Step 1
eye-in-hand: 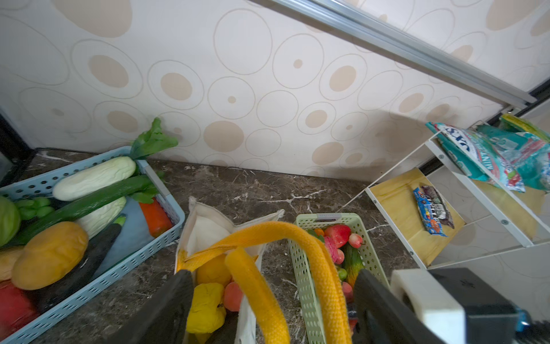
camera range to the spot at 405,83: 45.5 cm.
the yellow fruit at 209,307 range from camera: 29.6 cm.
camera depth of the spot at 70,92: 36.9 cm.
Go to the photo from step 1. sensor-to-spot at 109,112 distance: 41.2 cm.
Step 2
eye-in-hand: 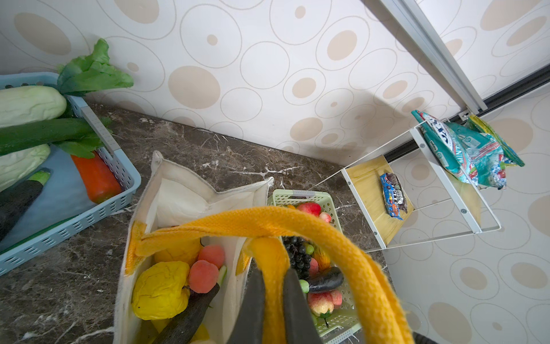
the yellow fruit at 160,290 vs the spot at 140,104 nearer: The yellow fruit at 160,290.
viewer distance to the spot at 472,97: 52.3 cm.
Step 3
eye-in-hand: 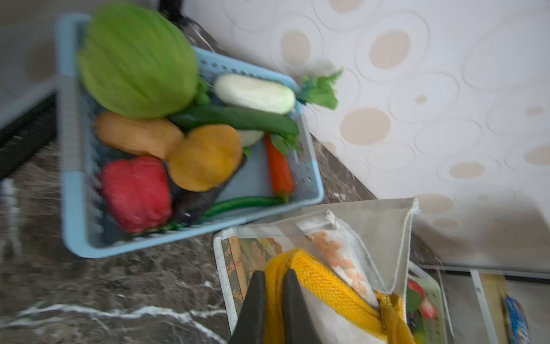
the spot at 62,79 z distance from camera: 16.1 cm.
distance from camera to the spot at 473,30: 26.5 cm.
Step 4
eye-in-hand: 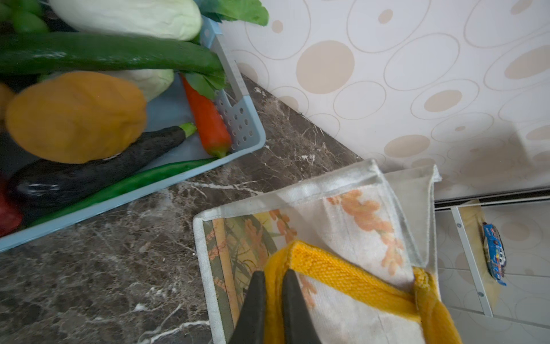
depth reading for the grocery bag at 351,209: 10.5 cm.
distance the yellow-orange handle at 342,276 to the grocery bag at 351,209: 3.4 cm.
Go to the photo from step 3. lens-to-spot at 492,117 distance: 33.8 cm.
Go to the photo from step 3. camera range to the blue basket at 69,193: 14.6 cm.
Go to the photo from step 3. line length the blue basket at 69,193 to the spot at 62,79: 9.2 cm.
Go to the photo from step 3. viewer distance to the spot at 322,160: 47.5 cm.
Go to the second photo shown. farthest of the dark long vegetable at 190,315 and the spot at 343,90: The spot at 343,90.
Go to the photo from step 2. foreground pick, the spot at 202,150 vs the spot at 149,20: The spot at 149,20.
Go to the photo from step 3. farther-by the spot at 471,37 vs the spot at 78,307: 8.0 cm.
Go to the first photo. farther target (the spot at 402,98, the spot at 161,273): The spot at 402,98.
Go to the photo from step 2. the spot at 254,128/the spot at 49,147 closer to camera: The spot at 49,147.
